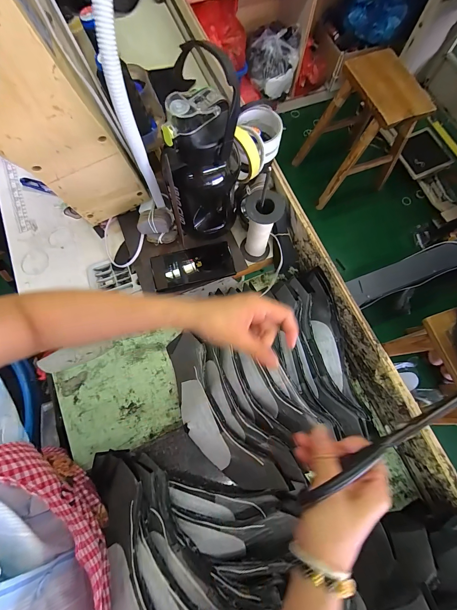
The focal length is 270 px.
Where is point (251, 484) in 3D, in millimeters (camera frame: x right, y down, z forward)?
(36, 277, 406)

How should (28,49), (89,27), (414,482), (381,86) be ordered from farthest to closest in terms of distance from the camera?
(381,86) → (414,482) → (89,27) → (28,49)

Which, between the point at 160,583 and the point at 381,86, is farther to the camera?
the point at 381,86

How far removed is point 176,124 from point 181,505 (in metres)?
0.519

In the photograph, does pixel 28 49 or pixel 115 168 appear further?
pixel 115 168

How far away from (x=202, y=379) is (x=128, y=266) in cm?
26.1

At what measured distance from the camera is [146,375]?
1.622 ft

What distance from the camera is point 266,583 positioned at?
0.345 metres

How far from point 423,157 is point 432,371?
1.203m

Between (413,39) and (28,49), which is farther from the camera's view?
(413,39)

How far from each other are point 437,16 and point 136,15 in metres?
1.553

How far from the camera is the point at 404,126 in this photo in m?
1.245

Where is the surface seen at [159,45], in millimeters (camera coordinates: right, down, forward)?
(-213, -799, 832)

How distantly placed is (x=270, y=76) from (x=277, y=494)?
6.063 ft

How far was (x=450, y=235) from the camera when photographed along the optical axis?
1397 millimetres

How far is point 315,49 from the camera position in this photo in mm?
1646

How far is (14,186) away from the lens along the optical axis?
1.895ft

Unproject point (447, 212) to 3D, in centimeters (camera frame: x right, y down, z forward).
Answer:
(113.3, -47.5, 138.6)

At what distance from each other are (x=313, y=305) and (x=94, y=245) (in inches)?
17.88

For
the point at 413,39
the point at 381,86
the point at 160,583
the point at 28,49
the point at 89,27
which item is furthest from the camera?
the point at 413,39

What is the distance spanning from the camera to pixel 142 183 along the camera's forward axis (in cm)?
49.9

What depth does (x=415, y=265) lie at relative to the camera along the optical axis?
1143mm

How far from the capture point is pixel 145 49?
2.744ft
